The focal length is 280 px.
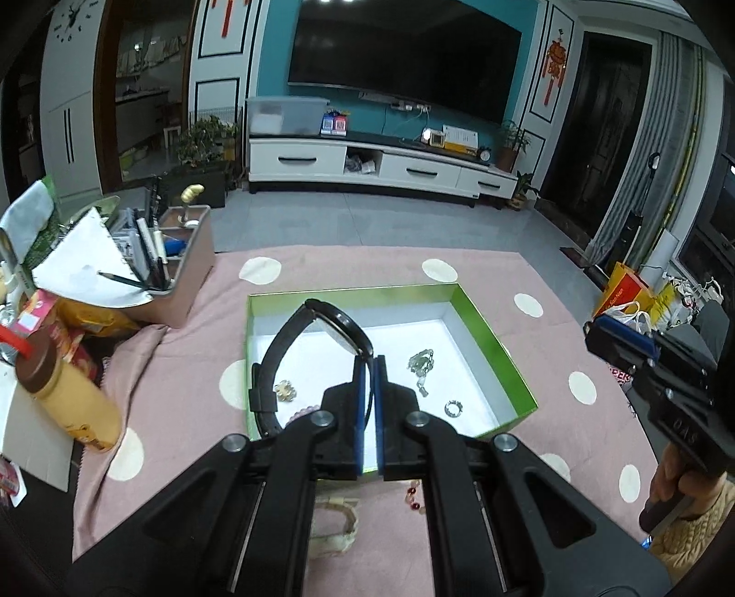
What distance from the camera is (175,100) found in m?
2.271

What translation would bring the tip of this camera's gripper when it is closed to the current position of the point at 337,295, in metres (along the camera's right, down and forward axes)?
(-0.035, -0.030, 0.198)

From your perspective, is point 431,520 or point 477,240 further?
point 477,240

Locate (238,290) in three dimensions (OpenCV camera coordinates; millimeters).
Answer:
(-196, -1, 396)

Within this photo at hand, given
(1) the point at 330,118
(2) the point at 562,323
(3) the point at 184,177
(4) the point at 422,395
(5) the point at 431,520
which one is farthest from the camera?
(1) the point at 330,118

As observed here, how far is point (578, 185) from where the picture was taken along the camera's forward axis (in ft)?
6.924

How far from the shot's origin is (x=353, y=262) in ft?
1.612

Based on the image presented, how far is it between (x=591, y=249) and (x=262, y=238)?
247.5cm

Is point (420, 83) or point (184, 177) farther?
point (420, 83)

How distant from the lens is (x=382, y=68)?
1.455 meters

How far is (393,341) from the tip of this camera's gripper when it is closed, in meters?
0.249

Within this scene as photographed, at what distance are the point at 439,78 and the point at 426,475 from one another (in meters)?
2.215

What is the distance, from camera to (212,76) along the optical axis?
4.071ft

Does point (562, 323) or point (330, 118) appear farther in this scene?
point (330, 118)

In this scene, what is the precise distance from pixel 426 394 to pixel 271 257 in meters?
0.328

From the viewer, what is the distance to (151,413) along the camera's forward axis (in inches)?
8.86

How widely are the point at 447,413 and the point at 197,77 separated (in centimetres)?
217.5

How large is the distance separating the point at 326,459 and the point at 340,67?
6.618ft

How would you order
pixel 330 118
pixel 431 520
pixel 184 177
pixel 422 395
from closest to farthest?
pixel 431 520, pixel 422 395, pixel 184 177, pixel 330 118

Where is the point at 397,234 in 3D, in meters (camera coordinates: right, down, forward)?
(0.164, -0.310, 1.536)

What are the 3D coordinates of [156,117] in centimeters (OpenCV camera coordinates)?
(-251.5, -207.4, 216.4)

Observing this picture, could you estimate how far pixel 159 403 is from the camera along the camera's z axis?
23.8 centimetres

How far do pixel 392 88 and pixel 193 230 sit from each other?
1.831m

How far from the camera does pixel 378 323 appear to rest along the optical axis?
383mm

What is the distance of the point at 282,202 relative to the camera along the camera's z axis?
5.271ft

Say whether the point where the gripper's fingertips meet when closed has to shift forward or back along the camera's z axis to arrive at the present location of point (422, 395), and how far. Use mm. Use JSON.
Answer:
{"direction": "forward", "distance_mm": 186}

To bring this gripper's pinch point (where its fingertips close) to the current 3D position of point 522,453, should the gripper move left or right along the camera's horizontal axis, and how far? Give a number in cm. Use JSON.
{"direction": "right", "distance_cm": 4.1}
